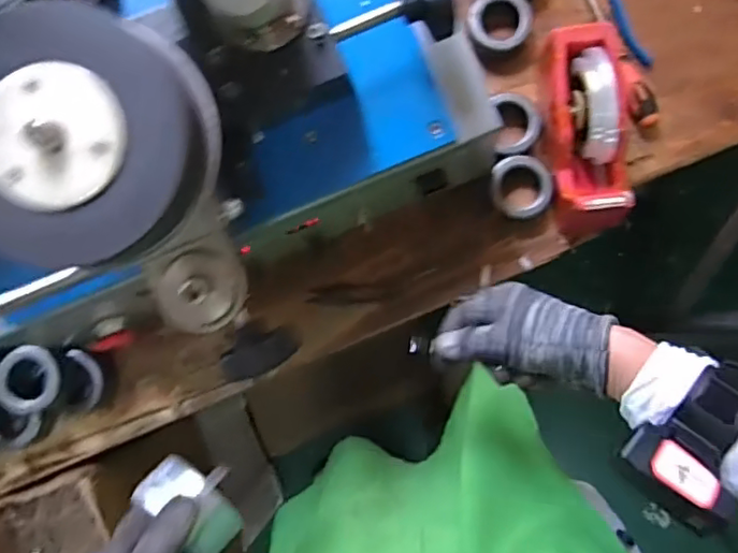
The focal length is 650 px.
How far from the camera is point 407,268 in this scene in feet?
2.381

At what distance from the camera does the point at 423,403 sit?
4.101ft

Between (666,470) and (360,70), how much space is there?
0.375 metres

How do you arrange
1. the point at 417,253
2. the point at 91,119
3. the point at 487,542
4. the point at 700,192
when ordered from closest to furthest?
the point at 91,119 < the point at 487,542 < the point at 417,253 < the point at 700,192

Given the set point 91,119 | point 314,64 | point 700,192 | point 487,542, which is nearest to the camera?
point 91,119

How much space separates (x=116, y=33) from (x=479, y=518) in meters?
0.377

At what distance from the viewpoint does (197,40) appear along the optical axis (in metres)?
0.472

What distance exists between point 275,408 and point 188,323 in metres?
0.915

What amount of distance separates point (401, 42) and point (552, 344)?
278mm

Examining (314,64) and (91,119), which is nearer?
(91,119)

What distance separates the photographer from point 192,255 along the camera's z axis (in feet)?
1.455

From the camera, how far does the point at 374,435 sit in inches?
50.74

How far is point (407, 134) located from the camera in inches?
21.23

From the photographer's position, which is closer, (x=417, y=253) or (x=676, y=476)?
(x=676, y=476)

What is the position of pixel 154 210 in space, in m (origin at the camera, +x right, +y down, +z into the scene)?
(-0.108, -0.034, 0.337)

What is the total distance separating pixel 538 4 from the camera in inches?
28.17

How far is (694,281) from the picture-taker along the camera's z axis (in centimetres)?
110.0

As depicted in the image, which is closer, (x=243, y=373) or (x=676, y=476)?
(x=676, y=476)

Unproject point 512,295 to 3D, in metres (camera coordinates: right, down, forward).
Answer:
(0.103, 0.013, 0.457)

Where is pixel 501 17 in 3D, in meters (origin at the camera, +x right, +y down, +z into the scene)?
(0.147, -0.285, 0.698)

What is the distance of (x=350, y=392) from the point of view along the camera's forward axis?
1.308m

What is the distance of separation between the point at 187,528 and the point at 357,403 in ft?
2.917

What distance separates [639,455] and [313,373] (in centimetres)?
99.3
